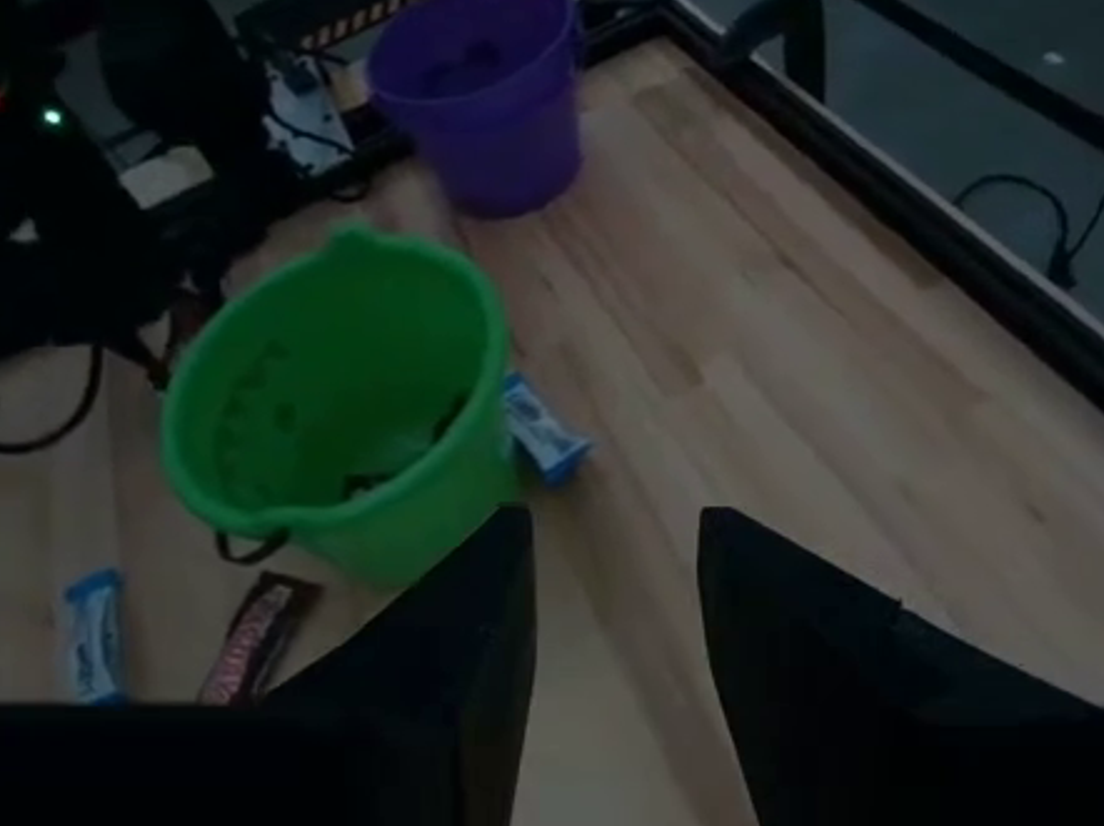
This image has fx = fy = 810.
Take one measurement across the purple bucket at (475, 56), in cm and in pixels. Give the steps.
Actual span ≈ 13.2 cm
Edge pixels: (373, 100), (573, 95)
Span in the image = √((573 − 373)² + (100 − 95)²) = 200 px
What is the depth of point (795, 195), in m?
0.544
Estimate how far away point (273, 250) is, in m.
0.649
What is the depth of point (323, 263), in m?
0.419
